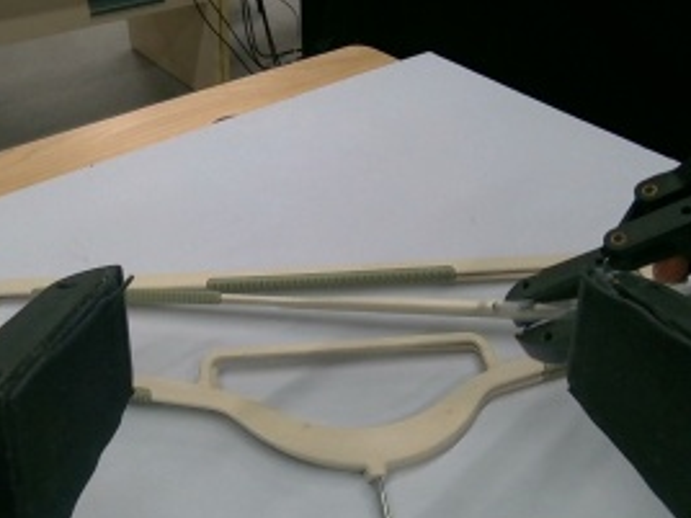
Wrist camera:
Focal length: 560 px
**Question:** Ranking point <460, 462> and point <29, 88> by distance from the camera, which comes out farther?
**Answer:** Point <29, 88>.

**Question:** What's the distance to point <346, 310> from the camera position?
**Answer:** 329 millimeters.

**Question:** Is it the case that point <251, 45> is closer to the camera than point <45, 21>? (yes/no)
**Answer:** No.

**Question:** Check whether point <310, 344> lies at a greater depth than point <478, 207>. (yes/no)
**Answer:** No.

